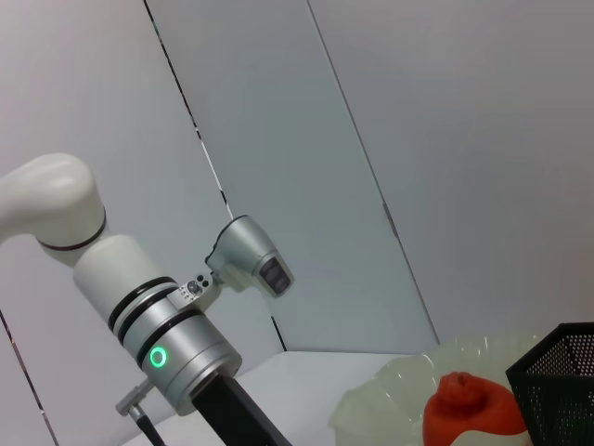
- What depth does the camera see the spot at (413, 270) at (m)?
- 0.730 m
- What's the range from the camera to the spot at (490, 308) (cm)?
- 65.6 cm
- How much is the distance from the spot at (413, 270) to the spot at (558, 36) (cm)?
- 33.4 cm
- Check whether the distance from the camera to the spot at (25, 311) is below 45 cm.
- no
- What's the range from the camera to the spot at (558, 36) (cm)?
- 49.7 cm
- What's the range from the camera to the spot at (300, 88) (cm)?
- 77.3 cm
